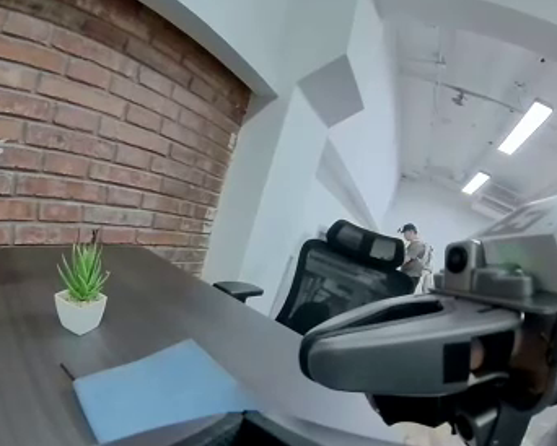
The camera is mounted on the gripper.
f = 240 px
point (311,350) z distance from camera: 10.2 cm
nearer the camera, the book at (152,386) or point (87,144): the book at (152,386)
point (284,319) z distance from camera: 103.2 cm
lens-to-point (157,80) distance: 67.9 cm
